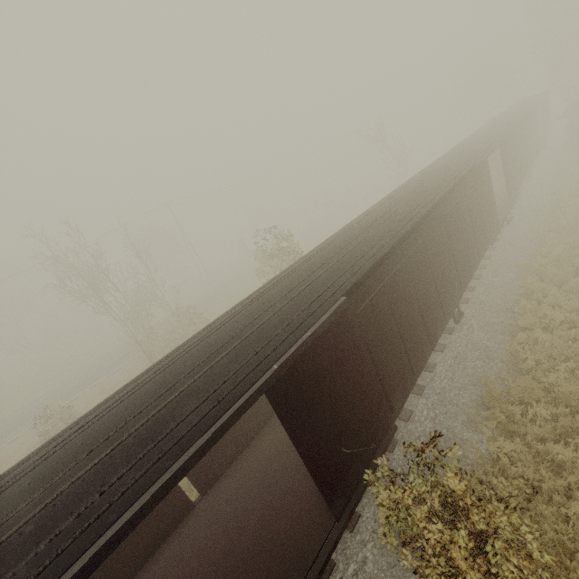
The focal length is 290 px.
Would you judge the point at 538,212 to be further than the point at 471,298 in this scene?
Yes

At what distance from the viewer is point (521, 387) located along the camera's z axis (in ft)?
26.3

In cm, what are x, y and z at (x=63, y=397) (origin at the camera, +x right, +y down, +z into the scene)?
(-1758, 842, 2255)

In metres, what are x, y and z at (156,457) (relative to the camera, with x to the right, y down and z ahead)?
(-1.64, 2.07, 3.57)

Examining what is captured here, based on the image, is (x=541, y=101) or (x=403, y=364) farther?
(x=541, y=101)

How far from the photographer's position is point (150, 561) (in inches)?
248

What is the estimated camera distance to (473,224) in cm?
1155

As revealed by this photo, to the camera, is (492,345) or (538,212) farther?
(538,212)

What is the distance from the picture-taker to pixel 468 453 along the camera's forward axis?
7.02m

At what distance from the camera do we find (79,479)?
364 cm

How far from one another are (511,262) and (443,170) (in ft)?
18.1

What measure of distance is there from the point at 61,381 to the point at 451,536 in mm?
33479

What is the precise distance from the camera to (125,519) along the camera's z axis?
119 inches

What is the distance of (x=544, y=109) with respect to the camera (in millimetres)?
26953

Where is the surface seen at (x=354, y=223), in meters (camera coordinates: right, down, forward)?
(2.29, -2.32, 10.25)

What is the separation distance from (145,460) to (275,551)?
12.1 feet

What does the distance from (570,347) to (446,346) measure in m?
3.26

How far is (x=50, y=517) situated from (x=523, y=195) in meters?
26.8

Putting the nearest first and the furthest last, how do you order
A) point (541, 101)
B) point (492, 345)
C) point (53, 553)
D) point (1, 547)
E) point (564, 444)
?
point (53, 553), point (1, 547), point (564, 444), point (492, 345), point (541, 101)

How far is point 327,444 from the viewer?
535cm

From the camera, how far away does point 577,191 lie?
17.4m

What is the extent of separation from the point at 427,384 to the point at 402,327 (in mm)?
2932

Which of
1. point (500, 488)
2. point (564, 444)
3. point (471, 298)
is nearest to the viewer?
point (500, 488)
